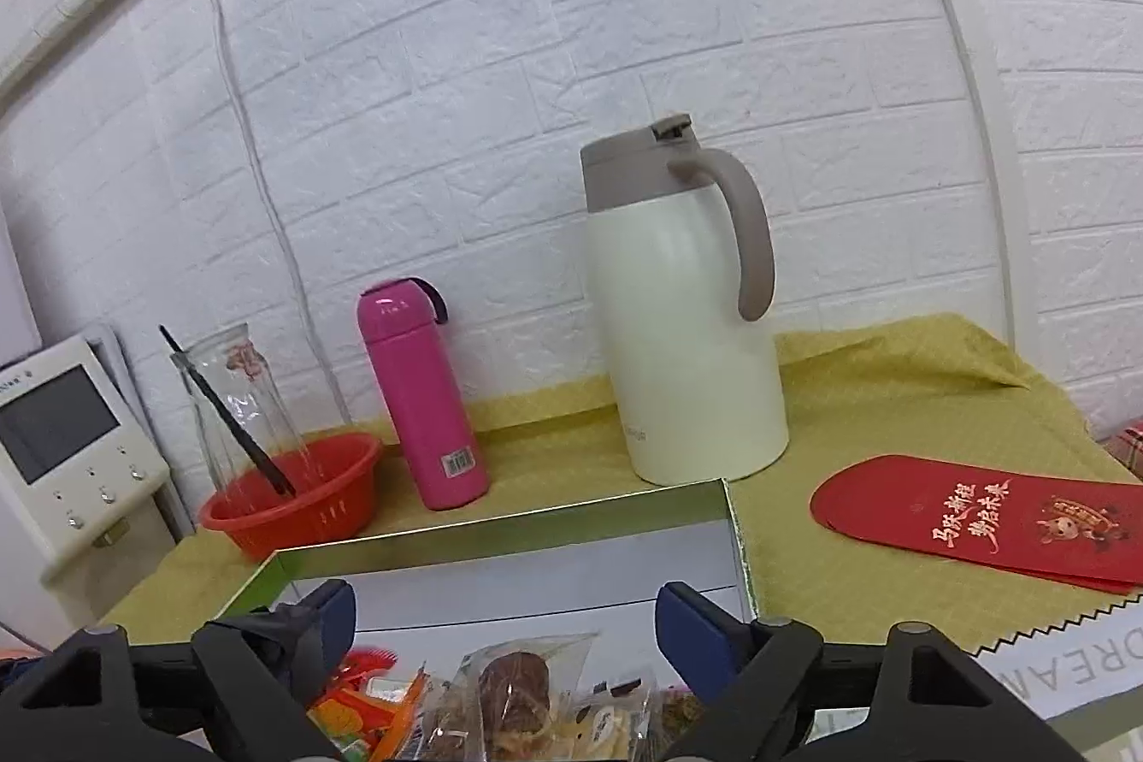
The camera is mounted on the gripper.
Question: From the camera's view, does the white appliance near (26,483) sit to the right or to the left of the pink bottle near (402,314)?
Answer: left

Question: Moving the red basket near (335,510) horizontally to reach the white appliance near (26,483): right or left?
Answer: left

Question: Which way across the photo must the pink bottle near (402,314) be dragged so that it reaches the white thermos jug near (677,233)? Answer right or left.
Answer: right

